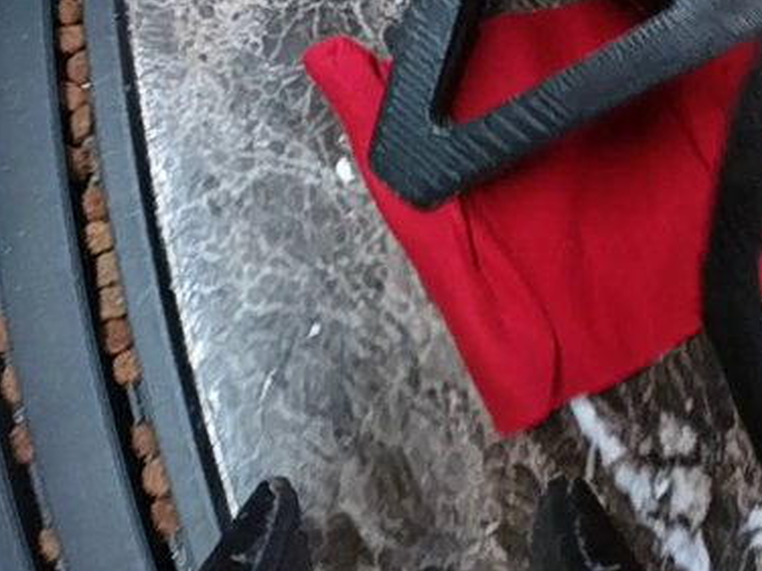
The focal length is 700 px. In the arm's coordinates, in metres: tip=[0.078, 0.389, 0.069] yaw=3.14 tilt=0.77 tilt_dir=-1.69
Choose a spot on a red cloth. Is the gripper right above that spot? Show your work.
Red cloth: pixel (560, 270)
Where the gripper would land: (394, 461)
Error right in the image ≈ 0.033 m
Error up in the image ≈ 0.039 m
Image right, in the arm's axes = (cos(yaw), sin(yaw)) = (cos(3.14), sin(3.14)) = (-1.000, 0.002)
Image up, in the arm's axes = (-sin(yaw), cos(yaw)) = (-0.002, -1.000)
Move = error right × image right + error up × image up = 0.033 × (-1.000, 0.002) + 0.039 × (-0.002, -1.000) = (-0.033, -0.039) m
New position = tip + move = (0.078, 0.389) + (-0.033, -0.039) = (0.045, 0.350) m
Distance to move = √((-0.033)² + (-0.039)²) = 0.051 m
Lined up (within 0.02 m)? 0.051 ≥ 0.02, so no
